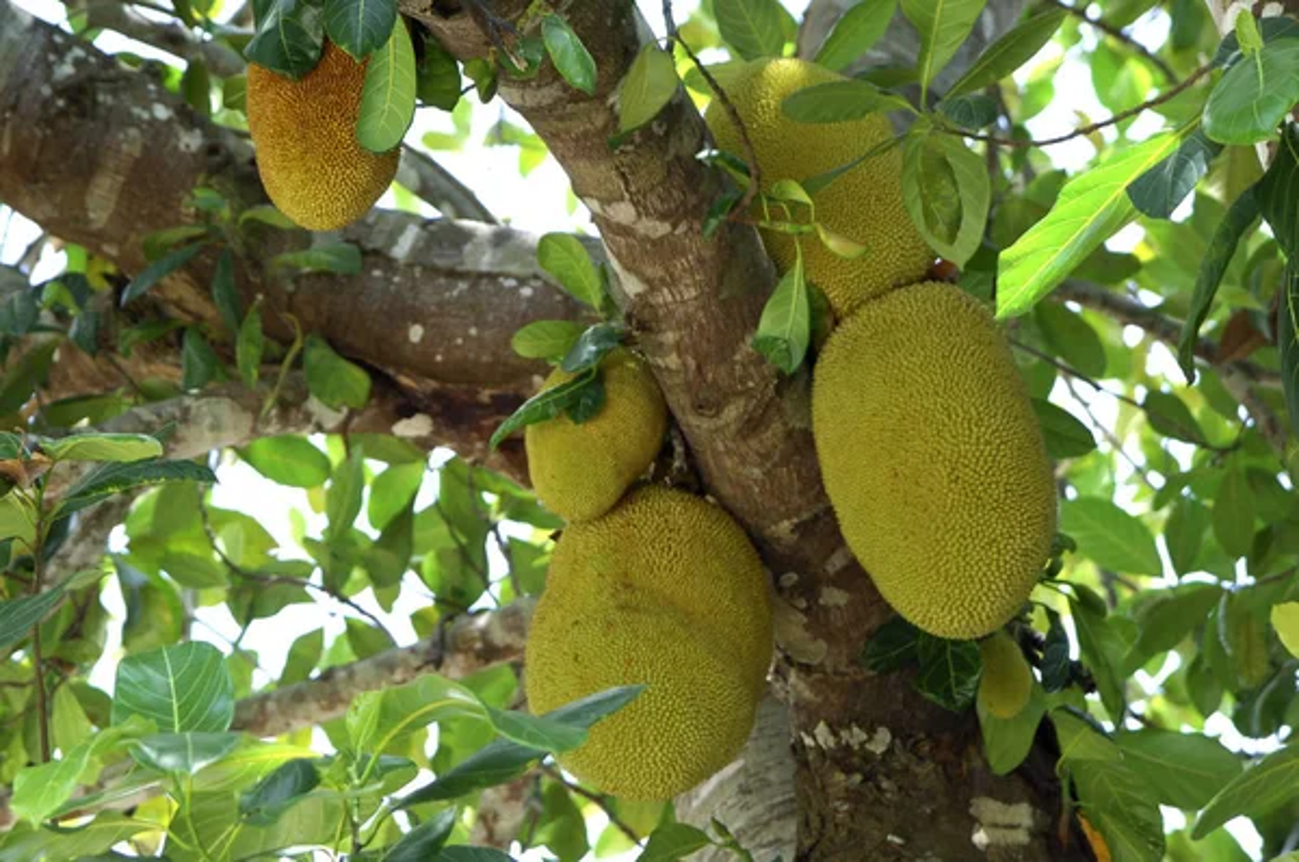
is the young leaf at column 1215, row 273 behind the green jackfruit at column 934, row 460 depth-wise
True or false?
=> False
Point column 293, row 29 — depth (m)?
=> 2.3
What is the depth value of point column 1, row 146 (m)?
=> 3.5
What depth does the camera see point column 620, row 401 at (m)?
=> 2.9
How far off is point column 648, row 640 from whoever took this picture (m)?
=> 2.8
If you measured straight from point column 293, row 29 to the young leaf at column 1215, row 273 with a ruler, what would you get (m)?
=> 0.9
